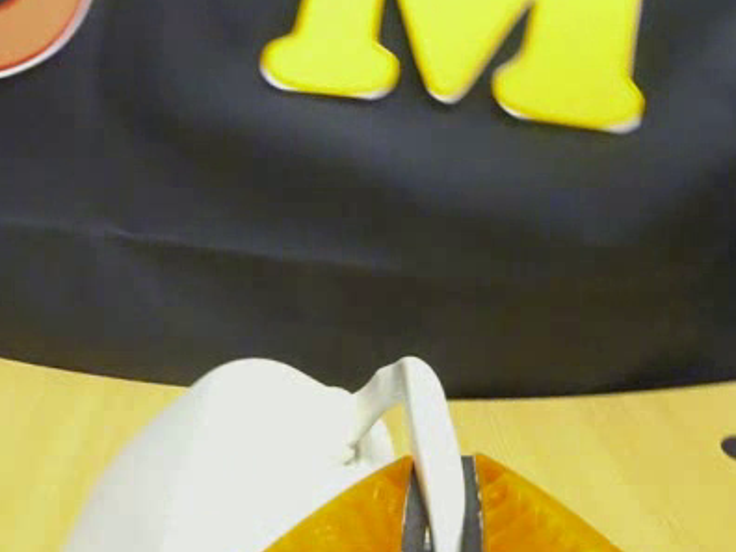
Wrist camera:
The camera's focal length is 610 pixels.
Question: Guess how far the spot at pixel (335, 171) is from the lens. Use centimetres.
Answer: 45 centimetres

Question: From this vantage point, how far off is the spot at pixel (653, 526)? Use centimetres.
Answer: 41 centimetres

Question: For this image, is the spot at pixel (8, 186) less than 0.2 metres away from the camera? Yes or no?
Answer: No

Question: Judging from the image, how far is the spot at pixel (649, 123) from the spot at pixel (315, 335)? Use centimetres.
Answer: 37 centimetres

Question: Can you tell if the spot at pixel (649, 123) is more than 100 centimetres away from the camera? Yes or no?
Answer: No

